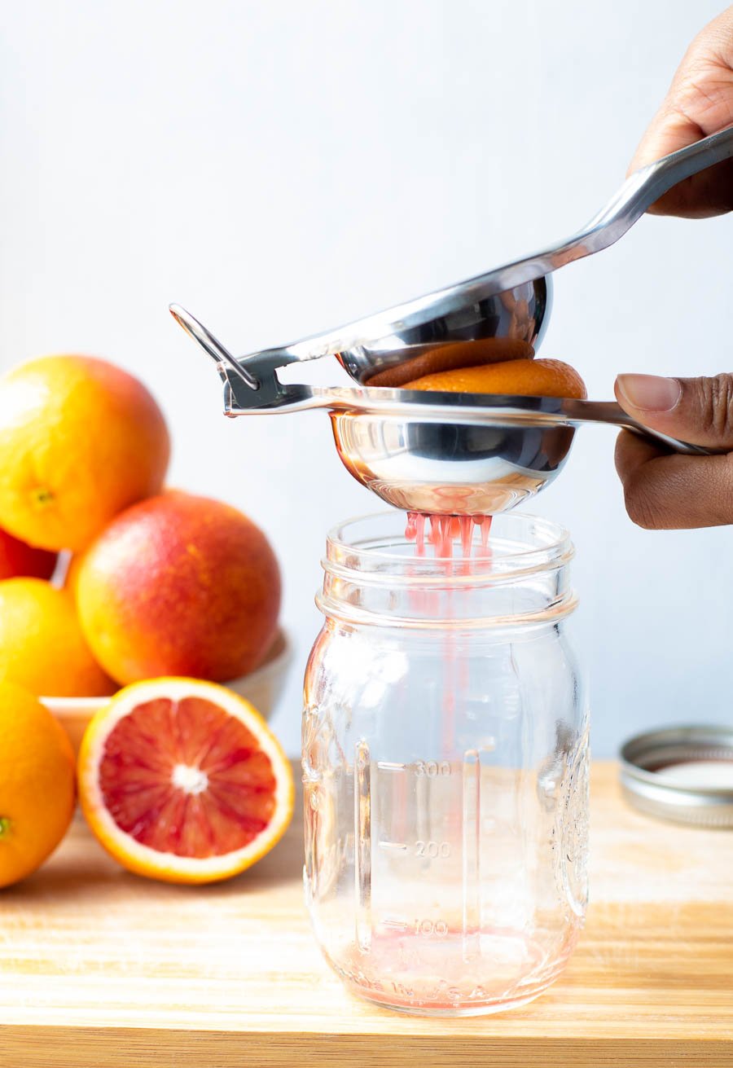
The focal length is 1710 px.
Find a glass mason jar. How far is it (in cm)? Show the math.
Location: (444, 768)
Opposite edges: (444, 550), (448, 1012)
Apparent size = √((448 − 444)² + (1012 − 550)²) = 462 px
Physical size ≈ 12.9 cm
Distance from the camera = focal length × physical size ÷ apparent size = 1710 × 12.9 ÷ 462 = 47.7 cm
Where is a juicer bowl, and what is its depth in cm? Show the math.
Location: (449, 459)
Opposite edges: (336, 449), (564, 466)
Apparent size = √((564 − 336)² + (466 − 449)²) = 229 px
Physical size ≈ 5.7 cm
Distance from the camera = focal length × physical size ÷ apparent size = 1710 × 5.7 ÷ 229 = 42.6 cm
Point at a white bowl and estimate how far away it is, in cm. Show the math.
Location: (243, 686)
Opposite edges: (58, 720), (287, 670)
Apparent size = √((287 − 58)² + (720 − 670)²) = 234 px
Physical size ≈ 7.8 cm
Distance from the camera = focal length × physical size ÷ apparent size = 1710 × 7.8 ÷ 234 = 57.0 cm
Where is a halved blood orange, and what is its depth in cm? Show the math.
Location: (183, 780)
Opposite edges: (89, 725), (281, 837)
Apparent size = √((281 − 89)² + (837 − 725)²) = 222 px
Physical size ≈ 6.9 cm
Distance from the camera = focal length × physical size ÷ apparent size = 1710 × 6.9 ÷ 222 = 53.1 cm
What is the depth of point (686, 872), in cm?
53.3
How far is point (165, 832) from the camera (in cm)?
52.3
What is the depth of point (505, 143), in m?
0.725
